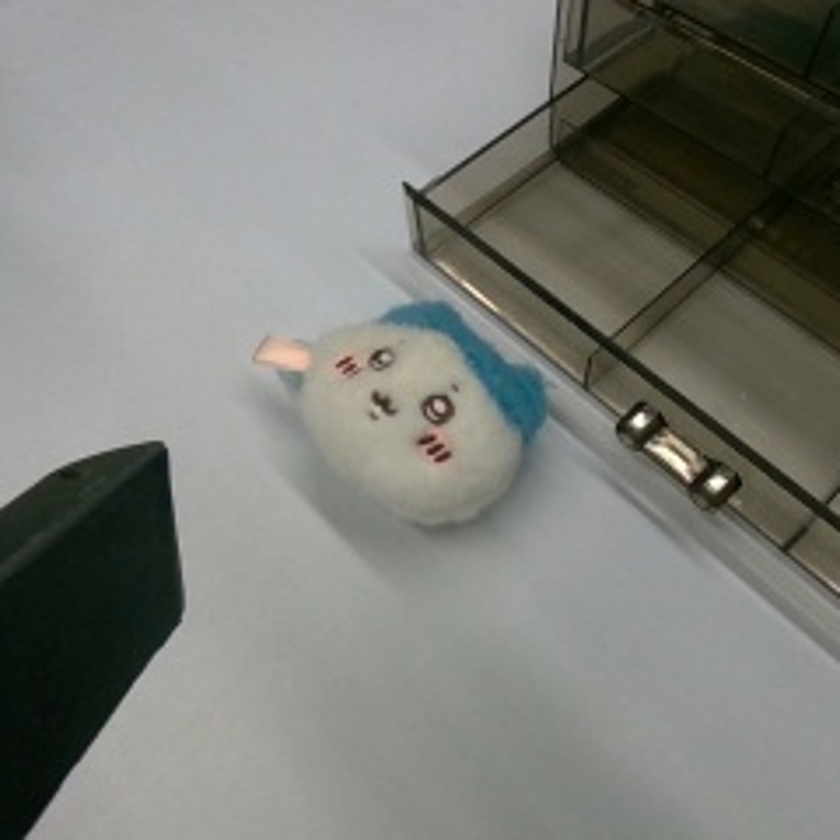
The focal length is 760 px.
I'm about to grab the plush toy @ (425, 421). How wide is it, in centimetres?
I'd say 6 centimeters.
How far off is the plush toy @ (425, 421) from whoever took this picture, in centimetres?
The depth is 19 centimeters.
